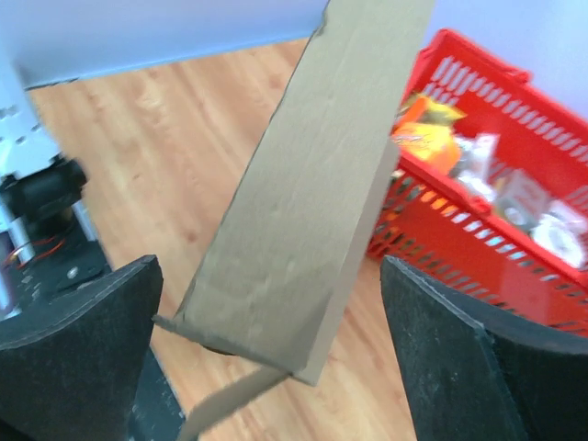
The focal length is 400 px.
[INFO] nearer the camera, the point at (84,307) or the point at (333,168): the point at (84,307)
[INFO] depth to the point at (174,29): 29in
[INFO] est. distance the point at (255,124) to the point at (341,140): 24in
